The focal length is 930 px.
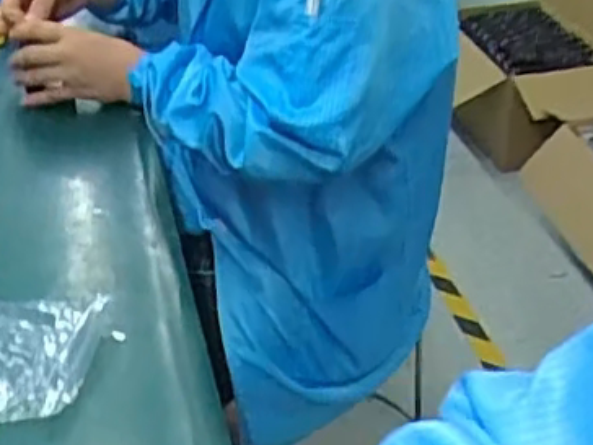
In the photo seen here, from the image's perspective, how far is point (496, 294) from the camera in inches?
73.53

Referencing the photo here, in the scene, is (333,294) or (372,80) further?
(333,294)

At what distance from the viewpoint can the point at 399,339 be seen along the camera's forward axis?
115.8cm

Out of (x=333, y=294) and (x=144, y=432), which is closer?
(x=144, y=432)

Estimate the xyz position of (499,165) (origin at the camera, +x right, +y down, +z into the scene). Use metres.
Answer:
(0.502, -0.140, 2.268)

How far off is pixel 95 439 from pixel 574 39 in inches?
89.35

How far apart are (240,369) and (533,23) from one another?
5.801 ft

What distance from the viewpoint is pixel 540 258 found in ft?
6.346

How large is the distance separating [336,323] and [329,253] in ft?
0.327

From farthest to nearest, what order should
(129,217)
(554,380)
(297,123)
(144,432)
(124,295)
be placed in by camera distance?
(297,123)
(129,217)
(124,295)
(144,432)
(554,380)

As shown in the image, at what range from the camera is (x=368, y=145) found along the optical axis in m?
0.940

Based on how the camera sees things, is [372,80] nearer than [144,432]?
No

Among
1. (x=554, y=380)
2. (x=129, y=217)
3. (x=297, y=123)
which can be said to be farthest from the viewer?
(x=297, y=123)

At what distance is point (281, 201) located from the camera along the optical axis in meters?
1.017

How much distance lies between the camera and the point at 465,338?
5.677 feet

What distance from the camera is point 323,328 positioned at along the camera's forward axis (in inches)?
44.02

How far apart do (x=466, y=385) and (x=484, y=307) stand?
4.754 ft

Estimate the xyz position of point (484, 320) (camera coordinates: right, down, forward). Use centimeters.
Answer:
(37.0, 19.2, 179.1)

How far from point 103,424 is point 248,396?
562 millimetres

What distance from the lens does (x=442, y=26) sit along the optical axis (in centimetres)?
91.6

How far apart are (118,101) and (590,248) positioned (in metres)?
1.199

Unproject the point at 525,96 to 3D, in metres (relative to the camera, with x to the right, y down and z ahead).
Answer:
(0.541, -0.295, 2.168)

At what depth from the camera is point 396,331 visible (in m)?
1.148
